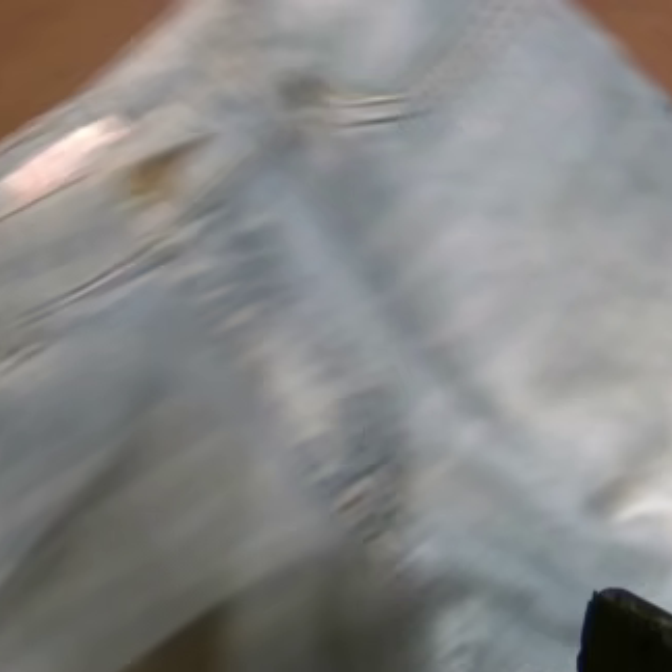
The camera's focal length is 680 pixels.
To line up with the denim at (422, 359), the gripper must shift right.
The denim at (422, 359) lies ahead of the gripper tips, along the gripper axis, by seventeen centimetres.
